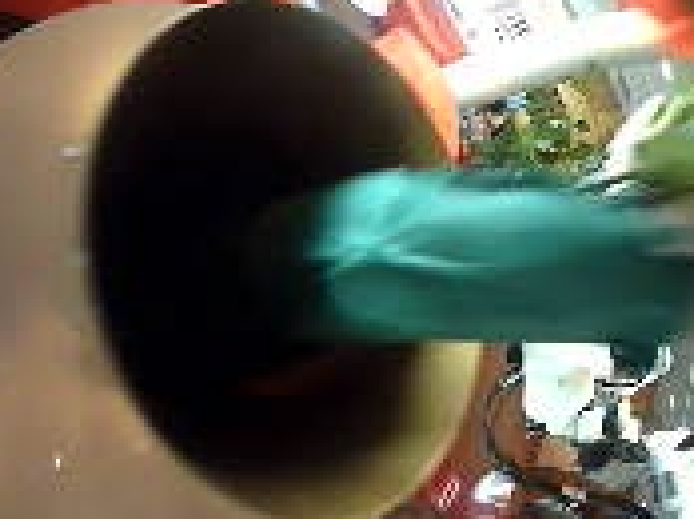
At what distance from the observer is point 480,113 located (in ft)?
12.636

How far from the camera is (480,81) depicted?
2485 millimetres

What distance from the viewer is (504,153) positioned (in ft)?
9.063

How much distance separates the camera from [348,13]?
77.25 inches

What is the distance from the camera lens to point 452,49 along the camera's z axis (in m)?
2.764

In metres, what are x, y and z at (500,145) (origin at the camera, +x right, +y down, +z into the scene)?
(1.646, -1.253, 2.933)

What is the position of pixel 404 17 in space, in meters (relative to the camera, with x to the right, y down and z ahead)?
(0.562, -2.371, 2.442)

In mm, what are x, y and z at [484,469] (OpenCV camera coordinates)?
(1527, 2259, 2605)

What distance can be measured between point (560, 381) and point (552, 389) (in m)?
0.011

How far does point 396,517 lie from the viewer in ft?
5.031

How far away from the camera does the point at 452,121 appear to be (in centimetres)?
226.4

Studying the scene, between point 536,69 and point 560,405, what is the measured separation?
3.109 metres

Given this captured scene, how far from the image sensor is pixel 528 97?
11.556 ft

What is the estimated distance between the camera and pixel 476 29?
3.129 m
